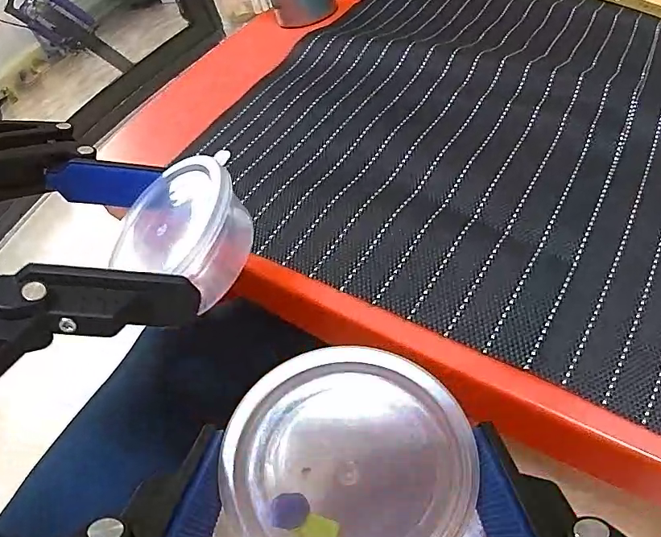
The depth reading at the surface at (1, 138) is 17.0 cm.
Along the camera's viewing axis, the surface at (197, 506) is 8.8 cm out.
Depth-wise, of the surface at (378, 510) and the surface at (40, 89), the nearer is the surface at (378, 510).
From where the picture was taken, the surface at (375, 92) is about 36.0 cm away.
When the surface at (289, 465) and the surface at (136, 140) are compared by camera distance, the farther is the surface at (136, 140).
